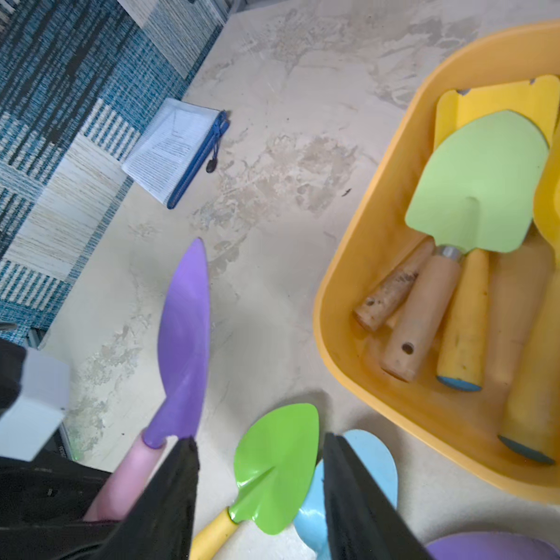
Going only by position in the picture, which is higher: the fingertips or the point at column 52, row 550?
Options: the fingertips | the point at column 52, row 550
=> the fingertips
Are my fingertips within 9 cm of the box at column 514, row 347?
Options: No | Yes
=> No
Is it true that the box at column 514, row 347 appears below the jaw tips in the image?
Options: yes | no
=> no
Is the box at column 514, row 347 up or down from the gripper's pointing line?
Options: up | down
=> down
